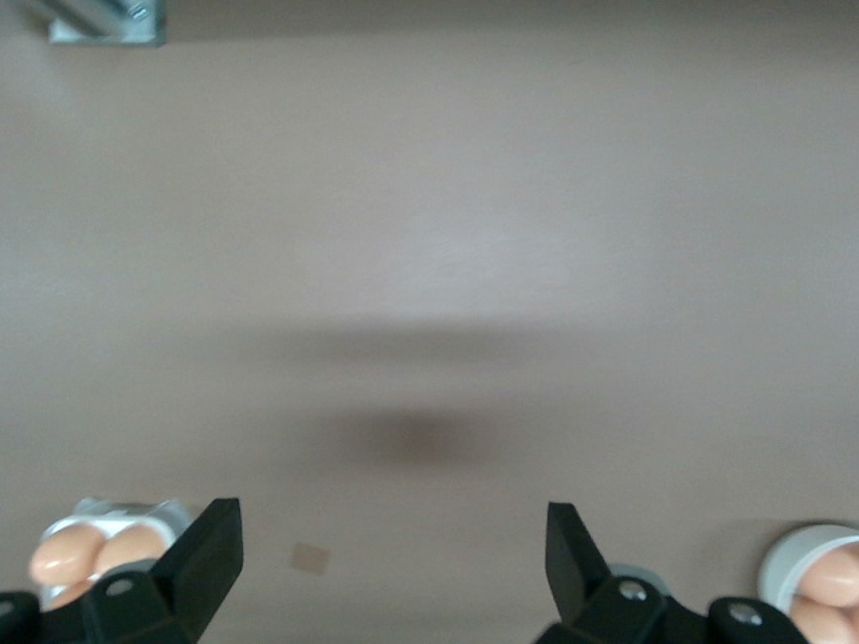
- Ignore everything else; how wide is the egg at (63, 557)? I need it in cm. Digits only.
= 4.1
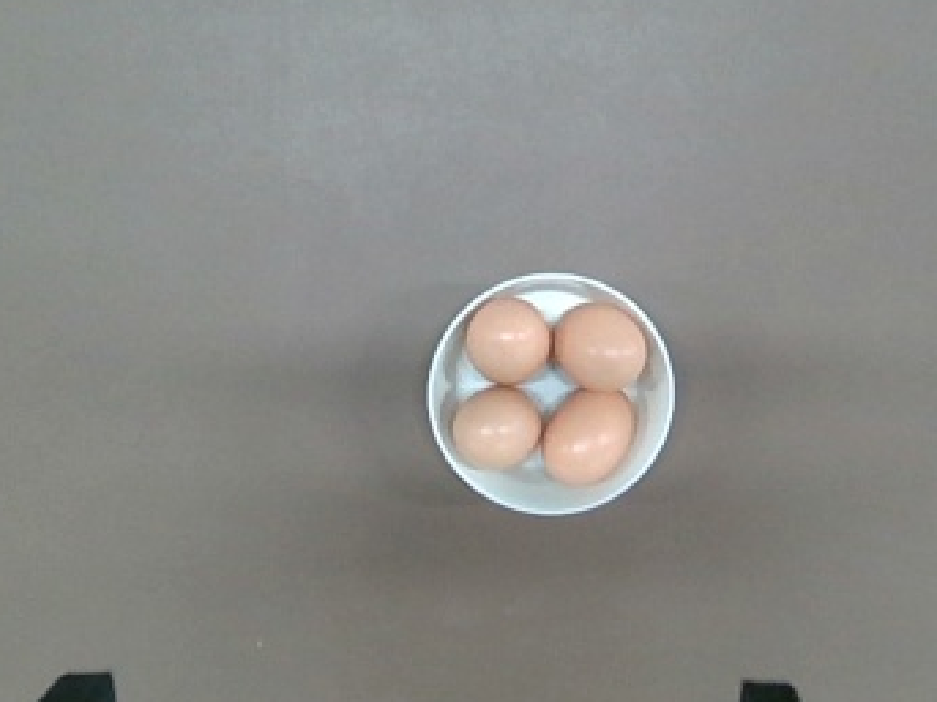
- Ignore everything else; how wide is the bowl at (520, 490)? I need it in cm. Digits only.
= 12.2
